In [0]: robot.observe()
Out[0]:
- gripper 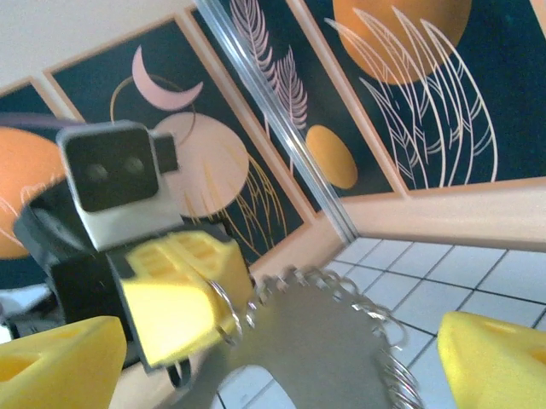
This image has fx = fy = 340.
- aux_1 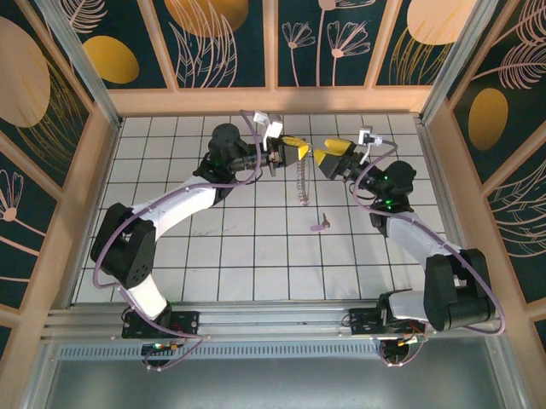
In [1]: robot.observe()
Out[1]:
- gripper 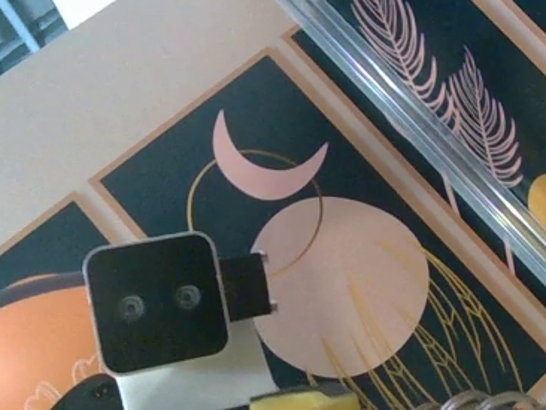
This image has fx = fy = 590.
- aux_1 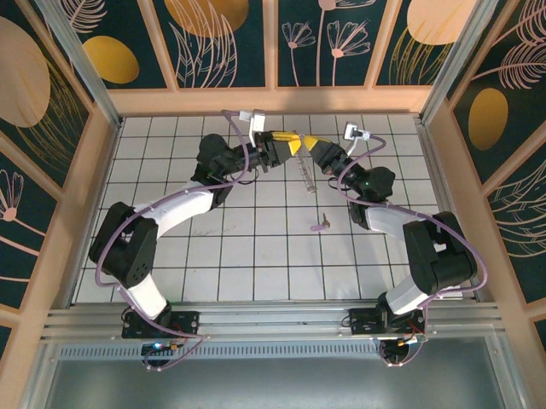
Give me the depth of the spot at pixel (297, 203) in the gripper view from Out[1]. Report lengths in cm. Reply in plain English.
The depth is 83.4 cm.
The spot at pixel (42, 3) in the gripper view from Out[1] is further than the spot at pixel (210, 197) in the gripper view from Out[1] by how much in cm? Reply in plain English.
221.3 cm more distance.
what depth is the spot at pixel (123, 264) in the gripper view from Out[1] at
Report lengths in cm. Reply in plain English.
Estimated at 19.1 cm.
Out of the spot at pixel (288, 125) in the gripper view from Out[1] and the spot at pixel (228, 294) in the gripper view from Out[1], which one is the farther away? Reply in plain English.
The spot at pixel (288, 125) in the gripper view from Out[1] is more distant.
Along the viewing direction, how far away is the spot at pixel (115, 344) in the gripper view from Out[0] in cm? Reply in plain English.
Depth: 9.1 cm.
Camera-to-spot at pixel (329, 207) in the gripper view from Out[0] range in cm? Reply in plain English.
The camera is 92.9 cm from the spot at pixel (329, 207) in the gripper view from Out[0].
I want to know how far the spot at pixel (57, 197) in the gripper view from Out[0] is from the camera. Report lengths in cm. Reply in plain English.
I'd estimate 22.8 cm.
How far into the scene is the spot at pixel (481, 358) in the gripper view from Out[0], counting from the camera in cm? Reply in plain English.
The depth is 7.4 cm.
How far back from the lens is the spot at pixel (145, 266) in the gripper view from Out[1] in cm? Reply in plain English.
Roughly 19.3 cm.
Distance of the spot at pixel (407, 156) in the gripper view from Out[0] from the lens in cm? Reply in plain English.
The depth is 63.2 cm.
